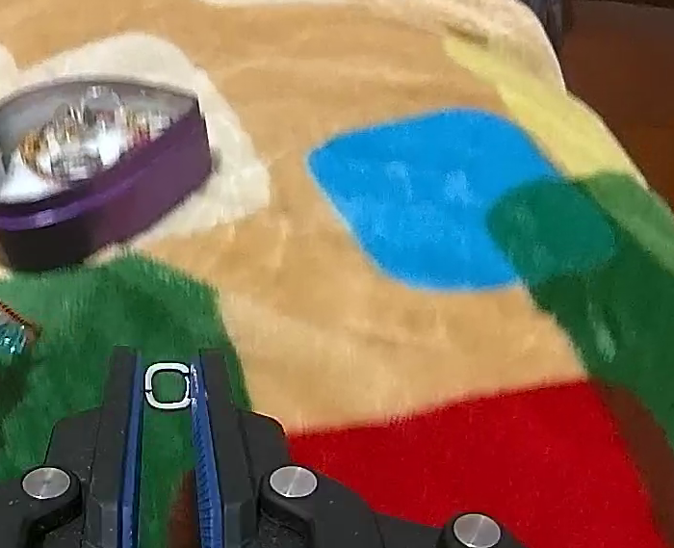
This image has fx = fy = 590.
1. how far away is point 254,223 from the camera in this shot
Its depth is about 22.3 centimetres.
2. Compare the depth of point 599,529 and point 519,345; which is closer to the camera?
Point 599,529, it seems.
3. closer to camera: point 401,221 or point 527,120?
Point 401,221 is nearer.
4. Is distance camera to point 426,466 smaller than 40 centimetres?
Yes.
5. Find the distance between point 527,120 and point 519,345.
Around 13.3 centimetres.
